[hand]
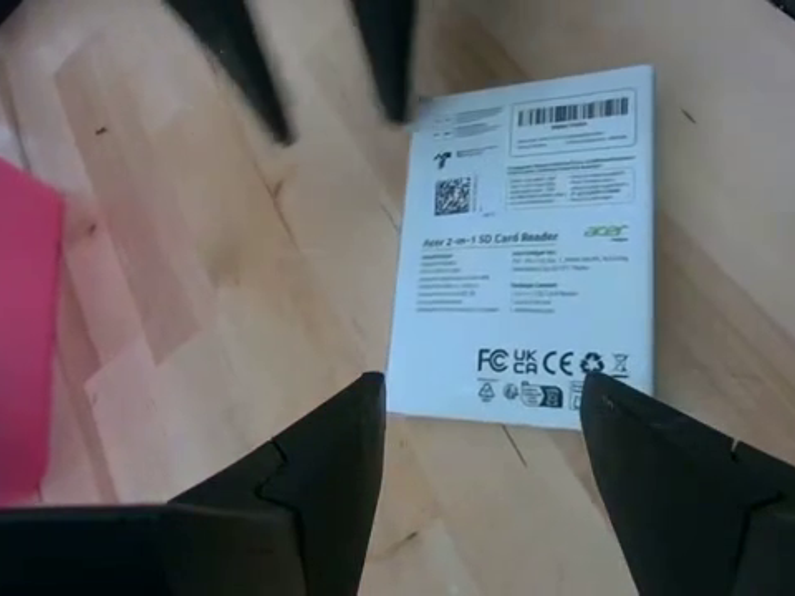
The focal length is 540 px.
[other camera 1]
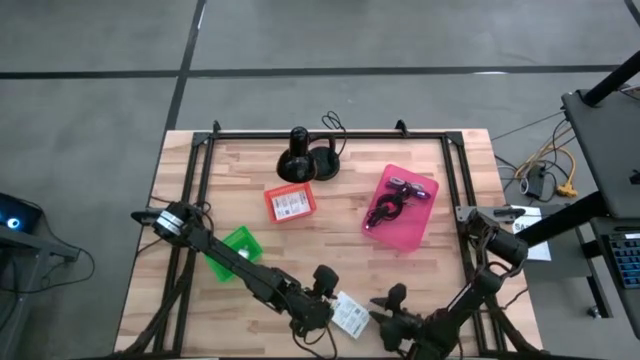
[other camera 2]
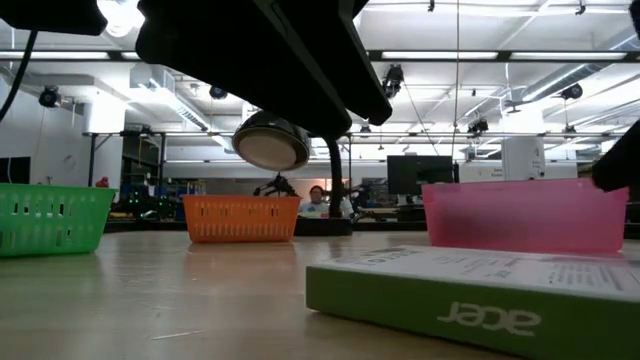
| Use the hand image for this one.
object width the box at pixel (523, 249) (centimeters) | 8.2 |
